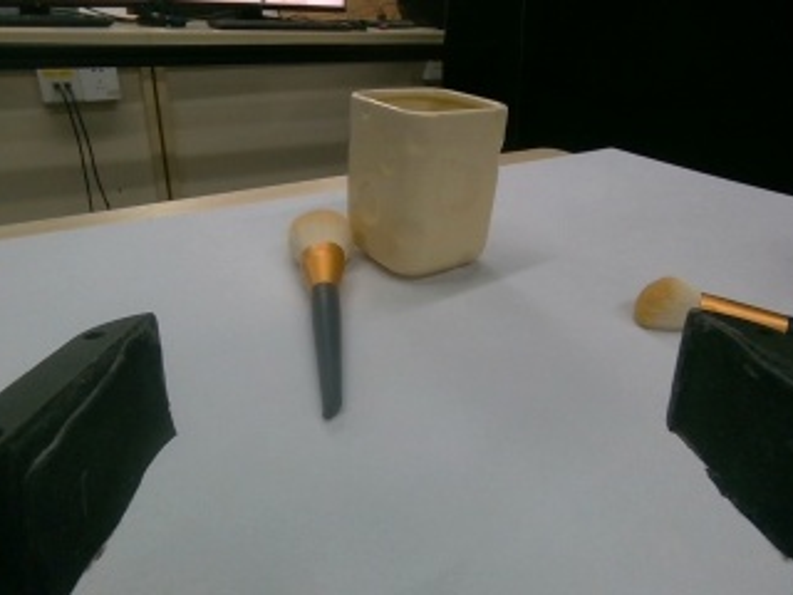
For my lab report, what is the width of the cup?
Options: 0.094 m | 0.159 m
Answer: 0.094 m
distance the cup at x=424, y=130 and the makeup brush at x=667, y=296
Options: 0.169 m | 0.048 m | 0.316 m | 0.090 m
Answer: 0.169 m
